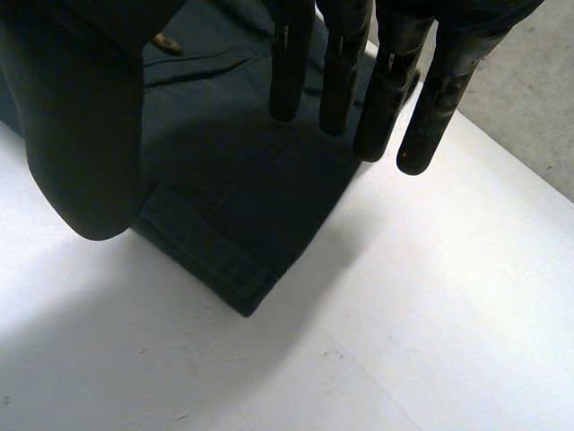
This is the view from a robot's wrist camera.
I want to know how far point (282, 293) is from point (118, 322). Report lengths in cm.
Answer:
7.0 cm
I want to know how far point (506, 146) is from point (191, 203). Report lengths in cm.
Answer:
57.8 cm
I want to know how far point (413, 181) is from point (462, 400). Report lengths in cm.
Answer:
17.9 cm
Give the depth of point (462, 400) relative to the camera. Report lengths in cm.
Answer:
17.5 cm
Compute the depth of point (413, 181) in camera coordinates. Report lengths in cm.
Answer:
30.5 cm
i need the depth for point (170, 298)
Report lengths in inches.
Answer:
5.4 in
